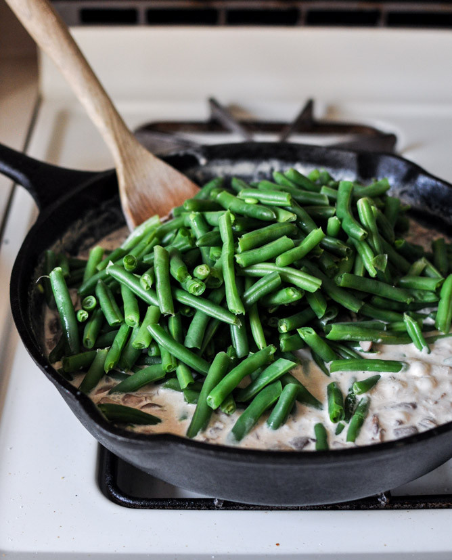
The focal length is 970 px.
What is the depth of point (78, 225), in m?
0.608
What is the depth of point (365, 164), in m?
0.644
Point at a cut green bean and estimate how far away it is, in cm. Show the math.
Pixel: (65, 310)
Edge pixels: (55, 268), (76, 353)
Span in the image = √((76 − 55)² + (353 − 268)²) = 88 px
True span ≈ 4.7 cm
Distance = focal length × true span ÷ span in the image = 970 × 4.7 ÷ 88 = 51.8 cm
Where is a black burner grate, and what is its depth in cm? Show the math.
Pixel: (251, 128)
Edge pixels: (135, 131), (395, 137)
Span in the image = √((395 − 135)² + (137 − 131)²) = 260 px
True span ≈ 19.8 cm
Distance = focal length × true span ÷ span in the image = 970 × 19.8 ÷ 260 = 73.9 cm
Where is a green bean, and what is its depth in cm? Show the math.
Pixel: (229, 266)
Edge pixels: (224, 212), (234, 313)
Span in the image = √((234 − 224)² + (313 − 212)²) = 101 px
True span ≈ 5.4 cm
Distance = focal length × true span ÷ span in the image = 970 × 5.4 ÷ 101 = 51.9 cm
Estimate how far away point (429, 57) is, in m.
0.778
